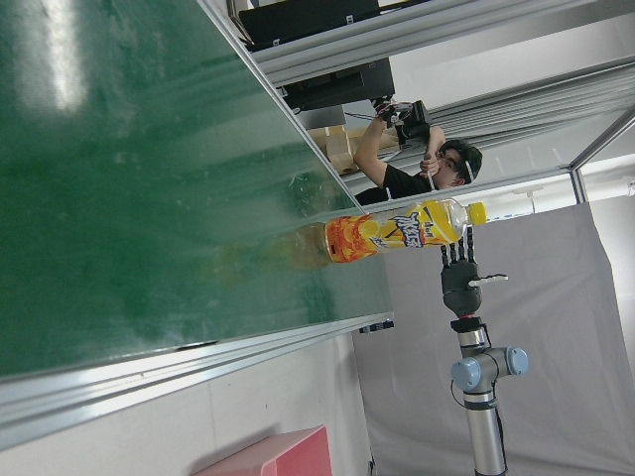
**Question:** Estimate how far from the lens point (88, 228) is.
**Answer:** Maybe 18.1 centimetres.

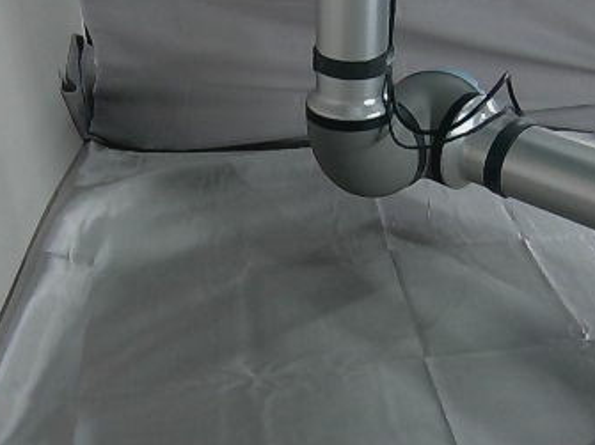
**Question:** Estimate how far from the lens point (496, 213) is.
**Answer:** Maybe 112.9 centimetres.

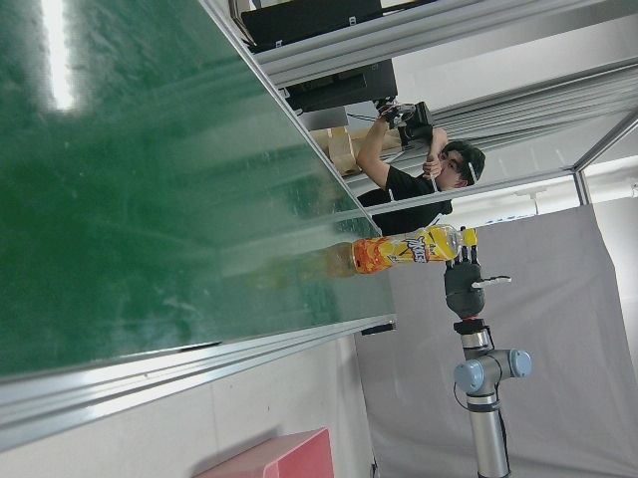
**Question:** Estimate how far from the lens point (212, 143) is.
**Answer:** Maybe 31.3 centimetres.

